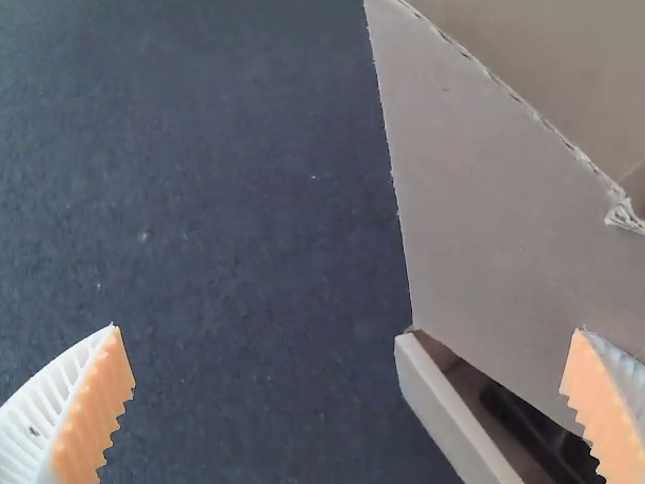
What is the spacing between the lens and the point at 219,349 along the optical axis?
27.1 cm

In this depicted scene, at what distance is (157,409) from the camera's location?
261mm

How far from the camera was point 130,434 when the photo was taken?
0.842 feet

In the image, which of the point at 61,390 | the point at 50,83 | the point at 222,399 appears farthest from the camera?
the point at 50,83

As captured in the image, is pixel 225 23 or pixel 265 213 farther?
pixel 225 23

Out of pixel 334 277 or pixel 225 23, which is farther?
pixel 225 23

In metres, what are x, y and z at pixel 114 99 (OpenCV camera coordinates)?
(-0.131, -0.088, 0.330)

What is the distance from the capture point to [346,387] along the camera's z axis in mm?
262

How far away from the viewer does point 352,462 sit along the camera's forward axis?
0.249m

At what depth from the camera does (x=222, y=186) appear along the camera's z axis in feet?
0.994

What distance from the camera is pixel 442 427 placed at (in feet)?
0.702

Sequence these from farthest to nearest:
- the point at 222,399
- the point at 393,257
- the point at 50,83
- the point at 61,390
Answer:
the point at 50,83 > the point at 393,257 > the point at 222,399 > the point at 61,390

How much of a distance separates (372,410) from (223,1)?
0.274 meters

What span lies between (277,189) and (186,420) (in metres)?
0.126

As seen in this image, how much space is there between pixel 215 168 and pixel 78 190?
8.5cm

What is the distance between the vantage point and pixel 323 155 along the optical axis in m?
0.307

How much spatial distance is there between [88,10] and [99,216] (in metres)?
0.180

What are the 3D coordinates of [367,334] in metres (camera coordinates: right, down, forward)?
(0.021, 0.043, 0.270)

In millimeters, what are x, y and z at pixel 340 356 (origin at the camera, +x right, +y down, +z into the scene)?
(8, 53, 267)

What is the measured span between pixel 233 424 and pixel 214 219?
10.4 cm

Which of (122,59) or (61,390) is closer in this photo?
(61,390)

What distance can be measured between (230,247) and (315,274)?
1.80 inches

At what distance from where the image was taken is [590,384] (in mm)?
108
